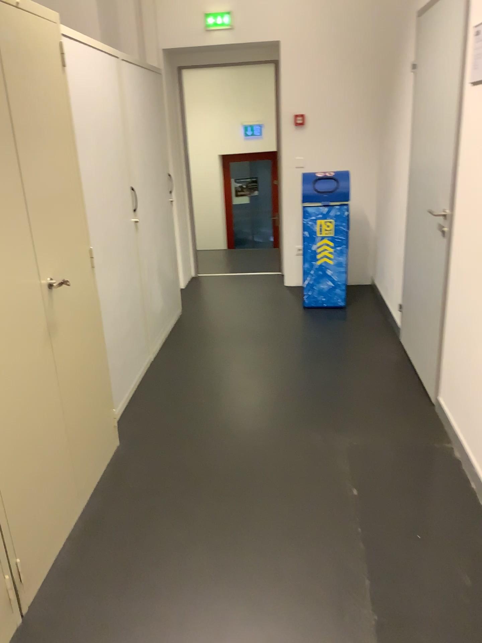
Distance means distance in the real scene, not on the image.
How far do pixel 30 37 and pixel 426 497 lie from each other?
2240mm

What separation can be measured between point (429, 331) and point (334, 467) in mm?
1030

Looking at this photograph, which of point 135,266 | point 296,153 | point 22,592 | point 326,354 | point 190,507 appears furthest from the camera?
point 296,153

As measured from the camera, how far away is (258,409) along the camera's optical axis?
2.91 meters

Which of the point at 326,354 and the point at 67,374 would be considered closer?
the point at 67,374

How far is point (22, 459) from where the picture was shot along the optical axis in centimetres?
167

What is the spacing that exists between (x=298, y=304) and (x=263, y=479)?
2465mm

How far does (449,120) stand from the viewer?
2492 millimetres

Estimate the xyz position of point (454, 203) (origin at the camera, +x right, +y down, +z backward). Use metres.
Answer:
(1.00, -0.52, -2.49)

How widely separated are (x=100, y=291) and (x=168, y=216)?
76.2 inches

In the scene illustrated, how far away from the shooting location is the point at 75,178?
82.2 inches

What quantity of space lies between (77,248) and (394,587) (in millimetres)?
1684

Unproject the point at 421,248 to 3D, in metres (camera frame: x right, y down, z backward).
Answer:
(1.11, -0.40, -3.24)

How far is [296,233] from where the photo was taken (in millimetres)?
4801

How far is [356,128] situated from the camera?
4621mm

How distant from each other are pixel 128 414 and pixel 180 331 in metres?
1.27

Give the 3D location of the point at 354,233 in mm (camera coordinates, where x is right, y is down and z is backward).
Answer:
(1065, -755, -4965)

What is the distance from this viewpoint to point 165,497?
223 cm

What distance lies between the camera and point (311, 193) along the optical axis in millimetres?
4207

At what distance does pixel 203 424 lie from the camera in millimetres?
2779

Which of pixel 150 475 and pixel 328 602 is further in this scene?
pixel 150 475

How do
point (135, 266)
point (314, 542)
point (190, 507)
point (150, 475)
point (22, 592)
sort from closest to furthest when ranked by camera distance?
point (22, 592) < point (314, 542) < point (190, 507) < point (150, 475) < point (135, 266)

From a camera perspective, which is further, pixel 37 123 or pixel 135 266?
pixel 135 266
